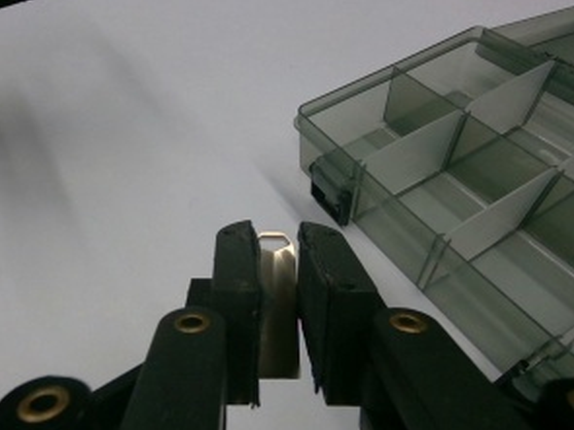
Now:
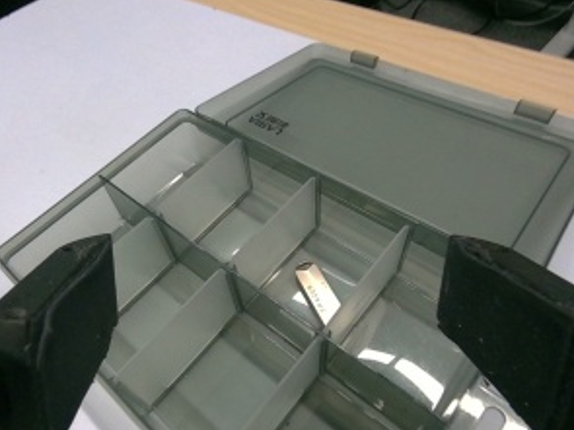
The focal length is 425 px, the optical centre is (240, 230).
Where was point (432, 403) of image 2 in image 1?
out of view
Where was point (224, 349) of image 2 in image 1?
[502, 262]
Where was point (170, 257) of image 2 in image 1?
[439, 164]
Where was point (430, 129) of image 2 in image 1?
out of view
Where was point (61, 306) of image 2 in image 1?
on the gripper
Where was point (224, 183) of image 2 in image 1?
[513, 107]
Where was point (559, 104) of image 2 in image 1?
out of view
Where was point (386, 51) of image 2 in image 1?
out of view
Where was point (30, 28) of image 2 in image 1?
out of view
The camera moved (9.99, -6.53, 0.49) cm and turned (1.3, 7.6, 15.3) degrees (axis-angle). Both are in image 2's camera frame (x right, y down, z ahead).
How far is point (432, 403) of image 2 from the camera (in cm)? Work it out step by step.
Same point in image 1: out of view, so can't triangulate
Estimated depth ≈ 17.4 cm
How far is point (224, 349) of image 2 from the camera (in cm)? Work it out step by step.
Same point in image 1: (502, 262)
Lens distortion: small
Without the rotation = (502, 262) rotated by (-1.3, -7.6, -15.3) degrees = (431, 211)
Shift in x = 431 - 224 = 207 px
Pixels from centre = 431 - 240 = 191 px
Depth = (focal length × move right - pixels from centre × move ahead) / shift = (425 × 9.99 - 191 × 0.49) / 207 = (4245.75 - 93.59) / 207 = 4152.16 / 207 = 20.1 cm
